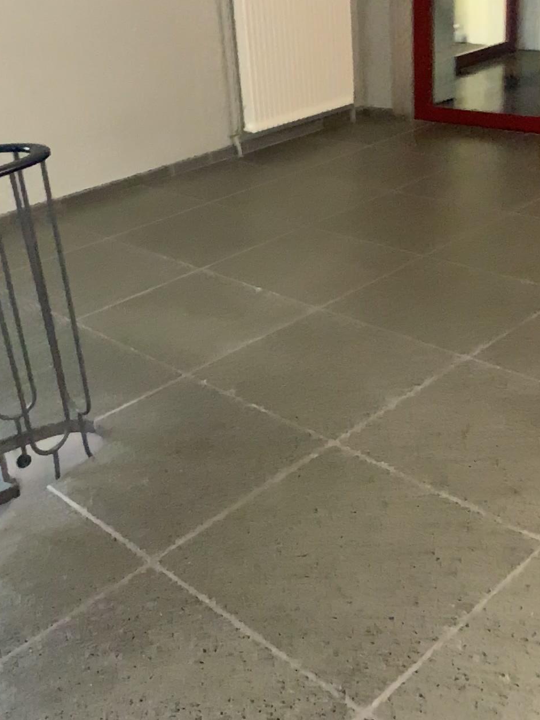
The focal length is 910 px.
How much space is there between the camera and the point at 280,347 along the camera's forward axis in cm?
327

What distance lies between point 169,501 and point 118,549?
219 mm

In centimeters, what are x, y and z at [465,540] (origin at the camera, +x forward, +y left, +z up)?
(226, -48, -44)

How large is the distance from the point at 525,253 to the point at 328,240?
89 cm

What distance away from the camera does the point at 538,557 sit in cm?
218

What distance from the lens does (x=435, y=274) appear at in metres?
3.75

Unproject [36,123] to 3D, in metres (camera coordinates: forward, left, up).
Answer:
(4.77, 1.24, 1.25)

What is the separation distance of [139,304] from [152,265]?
43cm

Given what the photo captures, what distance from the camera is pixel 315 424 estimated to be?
2800mm

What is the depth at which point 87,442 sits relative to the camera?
282 centimetres

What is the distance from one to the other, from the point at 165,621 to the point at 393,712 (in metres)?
0.56

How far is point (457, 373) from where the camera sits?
9.84ft

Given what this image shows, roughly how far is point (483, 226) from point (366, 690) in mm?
2784

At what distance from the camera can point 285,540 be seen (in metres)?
2.33

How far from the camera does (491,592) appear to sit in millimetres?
2096

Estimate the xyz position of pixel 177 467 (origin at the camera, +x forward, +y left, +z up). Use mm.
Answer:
(2665, 266, -310)

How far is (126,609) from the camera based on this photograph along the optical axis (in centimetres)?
216
